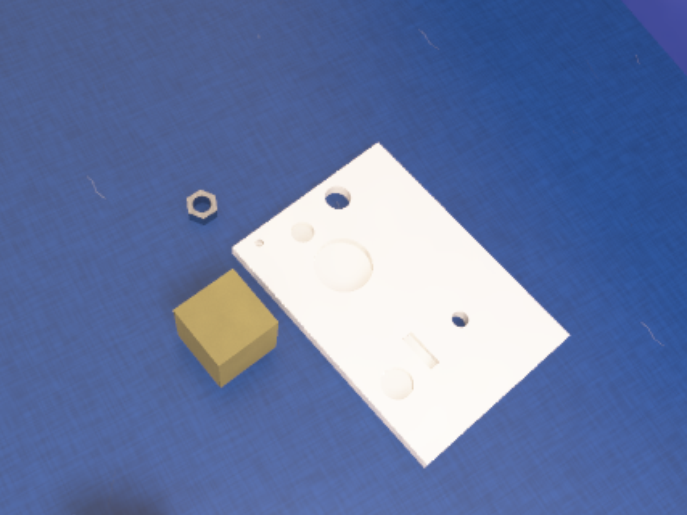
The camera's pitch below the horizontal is 64 degrees.
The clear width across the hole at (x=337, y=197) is 1.8 cm.
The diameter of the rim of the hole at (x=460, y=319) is 1.1 cm.
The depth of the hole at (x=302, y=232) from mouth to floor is 0.7 cm.
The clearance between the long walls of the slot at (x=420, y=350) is 0.8 cm.
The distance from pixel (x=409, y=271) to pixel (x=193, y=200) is 15.2 cm.
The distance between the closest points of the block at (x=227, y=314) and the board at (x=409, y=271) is 1.9 cm.
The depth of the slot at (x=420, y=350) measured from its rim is 0.5 cm.
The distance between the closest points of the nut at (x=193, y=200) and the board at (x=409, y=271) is 2.7 cm.
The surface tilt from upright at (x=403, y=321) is 90 degrees.
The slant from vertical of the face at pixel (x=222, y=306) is 90 degrees.
